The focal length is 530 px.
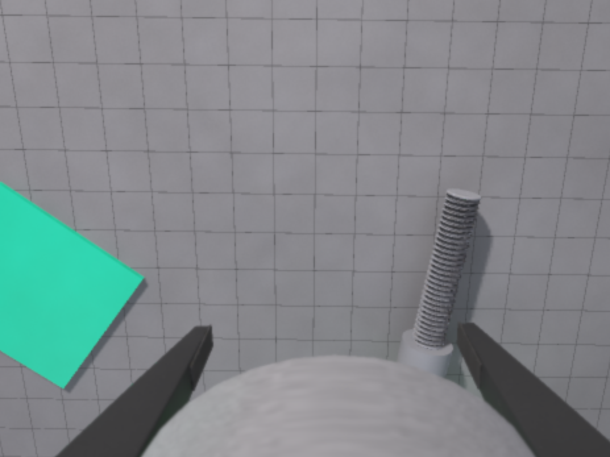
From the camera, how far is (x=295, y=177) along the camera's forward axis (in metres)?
0.245

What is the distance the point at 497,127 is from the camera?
235 mm

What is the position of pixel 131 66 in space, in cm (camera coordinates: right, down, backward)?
(-7.6, -7.1, -23.3)

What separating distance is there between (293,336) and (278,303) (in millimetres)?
20

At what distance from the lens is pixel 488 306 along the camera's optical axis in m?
0.261

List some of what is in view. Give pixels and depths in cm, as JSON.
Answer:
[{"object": "bolt", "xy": [440, 286], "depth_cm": 24.0}, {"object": "tile", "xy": [32, 286], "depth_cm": 26.4}]

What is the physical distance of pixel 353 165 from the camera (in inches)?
9.55

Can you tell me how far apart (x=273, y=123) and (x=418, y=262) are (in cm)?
9.6

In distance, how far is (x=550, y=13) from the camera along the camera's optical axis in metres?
0.220

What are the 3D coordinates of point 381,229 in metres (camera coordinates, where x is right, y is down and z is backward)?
(0.037, 0.001, -0.251)

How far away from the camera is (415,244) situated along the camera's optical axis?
0.253m

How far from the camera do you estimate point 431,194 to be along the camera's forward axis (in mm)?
245

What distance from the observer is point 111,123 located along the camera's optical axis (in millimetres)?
241
